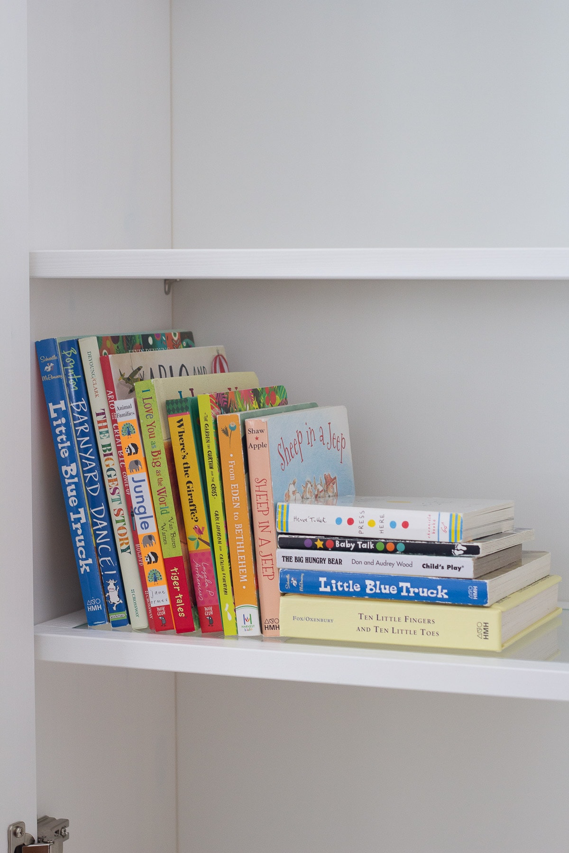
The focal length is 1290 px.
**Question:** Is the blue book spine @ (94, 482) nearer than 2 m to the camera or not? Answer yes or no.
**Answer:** Yes.

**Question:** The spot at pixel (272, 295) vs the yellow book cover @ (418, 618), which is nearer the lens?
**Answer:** The yellow book cover @ (418, 618).

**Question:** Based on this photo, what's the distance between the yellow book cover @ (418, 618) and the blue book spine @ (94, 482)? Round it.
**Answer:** 0.3 m.

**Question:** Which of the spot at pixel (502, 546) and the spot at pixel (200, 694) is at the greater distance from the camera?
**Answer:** The spot at pixel (200, 694).

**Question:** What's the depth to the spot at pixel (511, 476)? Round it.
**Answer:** 1.3 m.

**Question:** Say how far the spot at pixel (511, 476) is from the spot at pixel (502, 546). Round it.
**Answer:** 0.2 m.

